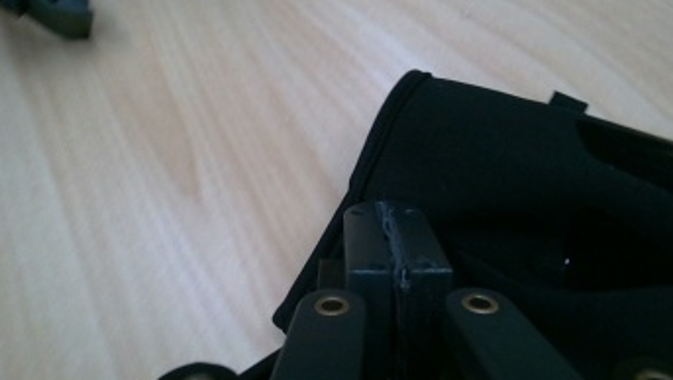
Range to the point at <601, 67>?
It's 13.8 centimeters away.
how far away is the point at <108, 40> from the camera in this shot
The point at <108, 40> sits about 16.9 centimeters away.
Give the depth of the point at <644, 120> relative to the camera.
Depth: 12.7 centimeters.
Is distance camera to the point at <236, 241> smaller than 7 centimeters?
no
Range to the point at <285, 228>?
That's 12.4 centimeters.
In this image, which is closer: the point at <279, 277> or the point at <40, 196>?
The point at <279, 277> is the nearer one.
